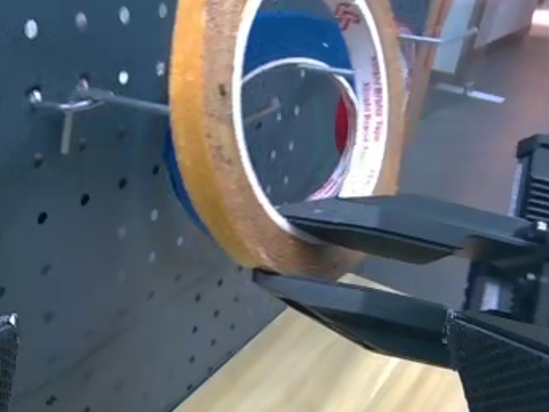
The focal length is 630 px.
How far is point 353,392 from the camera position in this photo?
44.5 cm

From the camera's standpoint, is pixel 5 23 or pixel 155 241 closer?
pixel 5 23

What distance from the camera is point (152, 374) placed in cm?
39.6

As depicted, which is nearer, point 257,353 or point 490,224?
point 490,224

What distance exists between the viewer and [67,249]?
278mm

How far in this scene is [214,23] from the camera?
0.551 feet

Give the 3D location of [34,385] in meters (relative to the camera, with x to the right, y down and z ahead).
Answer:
(-0.123, 0.092, 0.301)

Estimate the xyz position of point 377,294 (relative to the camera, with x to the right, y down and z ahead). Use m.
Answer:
(0.030, 0.027, 0.193)

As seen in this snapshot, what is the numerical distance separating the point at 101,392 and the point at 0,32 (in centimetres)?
22.2

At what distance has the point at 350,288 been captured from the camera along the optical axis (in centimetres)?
19.3

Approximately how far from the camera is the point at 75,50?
0.241m

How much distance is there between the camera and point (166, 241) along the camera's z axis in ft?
1.189

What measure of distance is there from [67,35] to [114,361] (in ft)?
0.648

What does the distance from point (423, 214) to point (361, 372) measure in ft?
0.975

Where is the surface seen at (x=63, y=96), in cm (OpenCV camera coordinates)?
(-8.2, -4.3, 23.9)

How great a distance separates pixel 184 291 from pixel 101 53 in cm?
19.0

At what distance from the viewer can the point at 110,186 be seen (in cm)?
28.7

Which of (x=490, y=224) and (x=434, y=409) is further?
(x=434, y=409)

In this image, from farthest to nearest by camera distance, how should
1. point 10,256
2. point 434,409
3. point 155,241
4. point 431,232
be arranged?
point 434,409, point 155,241, point 10,256, point 431,232

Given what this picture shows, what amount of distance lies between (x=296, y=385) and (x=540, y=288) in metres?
0.280

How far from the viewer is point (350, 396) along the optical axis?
0.441m

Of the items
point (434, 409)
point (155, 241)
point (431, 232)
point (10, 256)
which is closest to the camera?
point (431, 232)

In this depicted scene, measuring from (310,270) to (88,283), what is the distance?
5.80 inches
